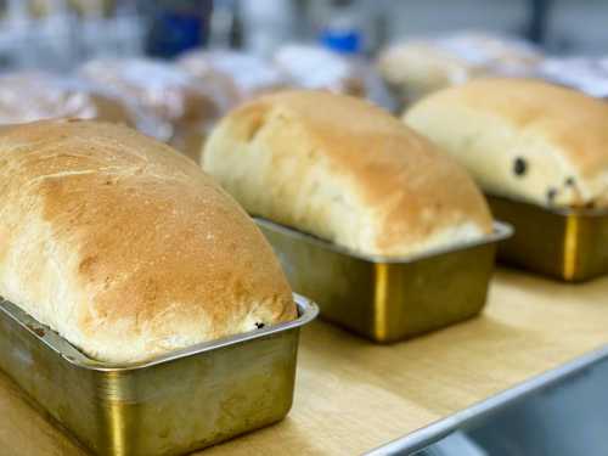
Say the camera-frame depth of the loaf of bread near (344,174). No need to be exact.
79 centimetres
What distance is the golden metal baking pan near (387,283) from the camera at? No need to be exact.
76 centimetres
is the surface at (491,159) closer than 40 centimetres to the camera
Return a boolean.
False
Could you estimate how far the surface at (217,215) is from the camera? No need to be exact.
68 centimetres
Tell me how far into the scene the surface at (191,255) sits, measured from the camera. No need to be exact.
65 centimetres
